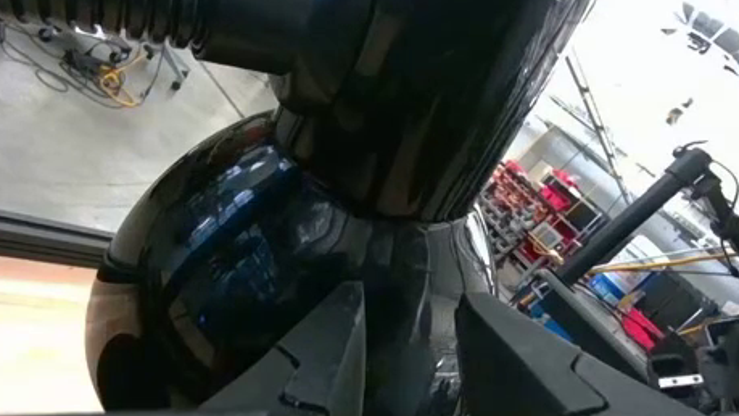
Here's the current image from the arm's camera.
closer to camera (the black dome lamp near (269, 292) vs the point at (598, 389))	The point at (598, 389)
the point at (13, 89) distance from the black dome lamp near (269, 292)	248.8 centimeters
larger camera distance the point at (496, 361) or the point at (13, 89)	The point at (13, 89)
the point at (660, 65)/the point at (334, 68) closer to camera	The point at (334, 68)
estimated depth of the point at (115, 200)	194.0 centimeters
